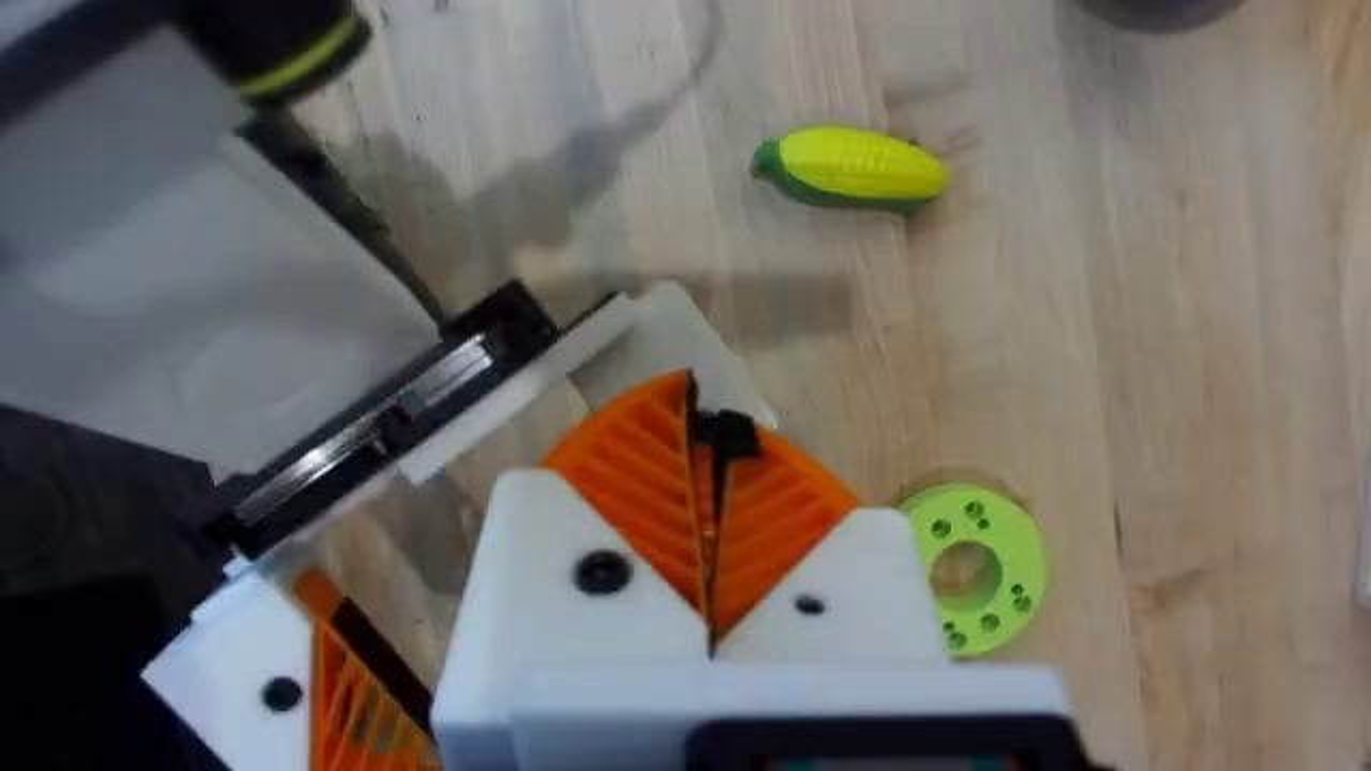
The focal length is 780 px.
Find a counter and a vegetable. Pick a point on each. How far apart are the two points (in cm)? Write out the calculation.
Counter: pixel (1200, 322), depth ≈ 41.3 cm
Vegetable: pixel (851, 163), depth ≈ 35.7 cm
Gap across the image ≈ 20.7 cm
Depth gap = 41.3 - 35.7 = 5.6 cm
Distance = √(gap across the image² + depth gap²) = √(20.7² + 5.6²) = 21.4 cm
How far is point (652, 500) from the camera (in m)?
0.162
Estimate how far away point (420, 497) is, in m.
0.390
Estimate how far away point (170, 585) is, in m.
1.241
